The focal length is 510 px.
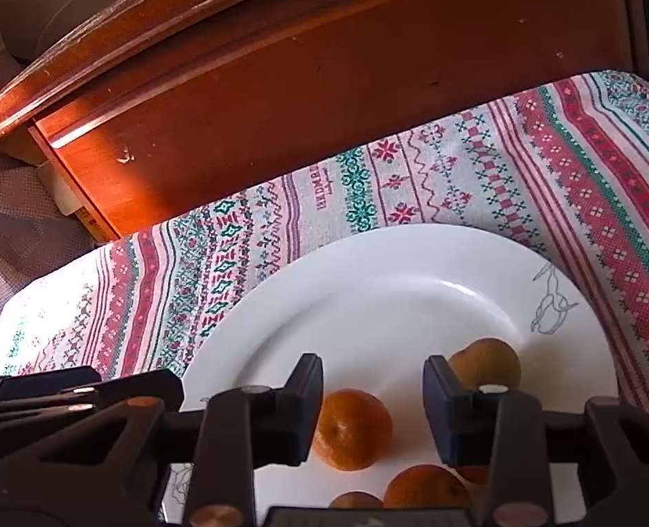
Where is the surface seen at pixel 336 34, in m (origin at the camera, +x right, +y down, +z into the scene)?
(0.005, -0.140, 0.295)

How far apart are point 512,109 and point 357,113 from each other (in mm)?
103

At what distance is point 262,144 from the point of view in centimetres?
35.5

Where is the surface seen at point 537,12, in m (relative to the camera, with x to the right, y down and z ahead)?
(0.130, -0.156, 0.274)

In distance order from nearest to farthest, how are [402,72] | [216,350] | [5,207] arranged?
[216,350]
[402,72]
[5,207]

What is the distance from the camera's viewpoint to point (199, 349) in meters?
0.285

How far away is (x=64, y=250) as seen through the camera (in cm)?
60.5

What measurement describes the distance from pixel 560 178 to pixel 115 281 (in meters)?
0.321

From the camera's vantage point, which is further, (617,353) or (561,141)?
(561,141)

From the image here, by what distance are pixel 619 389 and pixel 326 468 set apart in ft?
0.407

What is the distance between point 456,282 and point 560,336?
0.062 metres

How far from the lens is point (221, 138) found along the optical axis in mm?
354

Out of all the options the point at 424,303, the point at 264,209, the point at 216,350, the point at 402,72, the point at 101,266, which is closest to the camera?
the point at 424,303

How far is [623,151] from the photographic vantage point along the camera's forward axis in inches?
9.97

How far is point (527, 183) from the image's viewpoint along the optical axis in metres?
0.275

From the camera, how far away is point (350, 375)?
0.767 feet

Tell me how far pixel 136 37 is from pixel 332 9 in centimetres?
12.3

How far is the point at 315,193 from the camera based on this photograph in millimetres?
341

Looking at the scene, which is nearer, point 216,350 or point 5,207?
point 216,350

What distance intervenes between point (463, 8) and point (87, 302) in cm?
34.3

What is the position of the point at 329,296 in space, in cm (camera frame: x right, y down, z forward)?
(0.2, 1.7, 26.9)

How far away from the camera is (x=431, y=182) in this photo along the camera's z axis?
0.993ft

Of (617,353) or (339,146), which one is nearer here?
(617,353)
